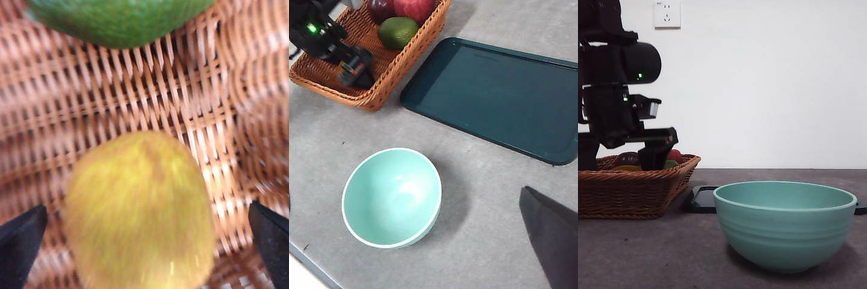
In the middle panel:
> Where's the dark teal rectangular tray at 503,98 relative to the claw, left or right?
Right.
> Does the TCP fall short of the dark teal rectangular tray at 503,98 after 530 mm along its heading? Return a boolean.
False
